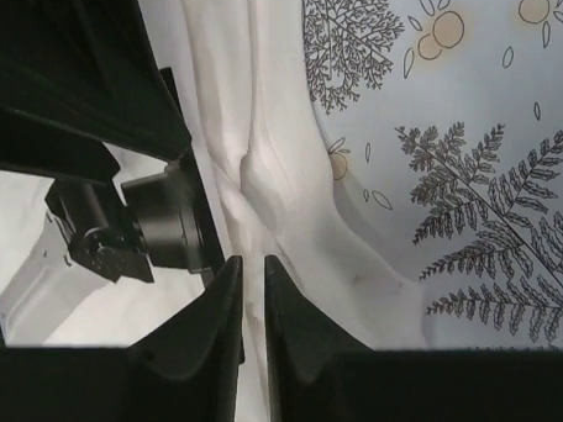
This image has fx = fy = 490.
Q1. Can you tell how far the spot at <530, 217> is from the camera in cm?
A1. About 15.2 centimetres.

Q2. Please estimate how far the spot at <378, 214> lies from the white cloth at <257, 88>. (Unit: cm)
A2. The distance is about 7.1 centimetres.

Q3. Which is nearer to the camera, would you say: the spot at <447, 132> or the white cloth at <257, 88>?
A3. Pretty sure it's the spot at <447, 132>.

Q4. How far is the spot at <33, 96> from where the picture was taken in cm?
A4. Maybe 11.5 centimetres.

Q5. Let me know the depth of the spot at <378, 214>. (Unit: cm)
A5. 17.8 centimetres from the camera.

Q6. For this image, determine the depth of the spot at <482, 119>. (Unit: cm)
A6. About 15.4 centimetres from the camera.

